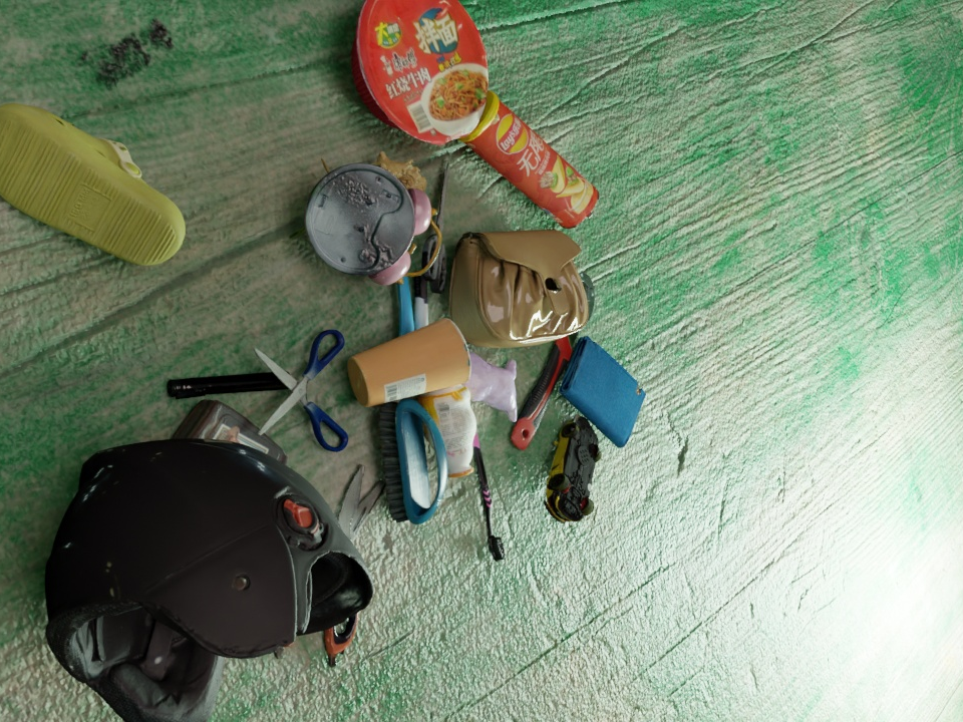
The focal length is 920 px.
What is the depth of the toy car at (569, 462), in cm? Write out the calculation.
Edges: (580, 415), (566, 521)
Real size across the view ≈ 14.3 cm
Size in pixels = sqrt((580 - 566)^2 + (521 - 415)^2) = 107 px
Depth = focal length * real size / size in pixels = 920 * 14.3 / 107 = 123.0 cm
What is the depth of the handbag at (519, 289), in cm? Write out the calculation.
Edges: (449, 301), (589, 301)
Real size across the view ≈ 17.4 cm
Size in pixels = 589 - 449 = 140 px
Depth = focal length * real size / size in pixels = 920 * 17.4 / 140 = 114.3 cm
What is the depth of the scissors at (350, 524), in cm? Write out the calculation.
Edges: (364, 470), (328, 665)
Real size across the view ≈ 21.6 cm
Size in pixels = sqrt((364 - 328)^2 + (665 - 470)^2) = 198 px
Depth = focal length * real size / size in pixels = 920 * 21.6 / 198 = 100.4 cm
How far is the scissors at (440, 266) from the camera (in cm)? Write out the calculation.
Edges: (441, 165), (442, 292)
Real size across the view ≈ 15.2 cm
Size in pixels = sqrt((442 - 441)^2 + (292 - 165)^2) = 127 px
Depth = focal length * real size / size in pixels = 920 * 15.2 / 127 = 110.1 cm
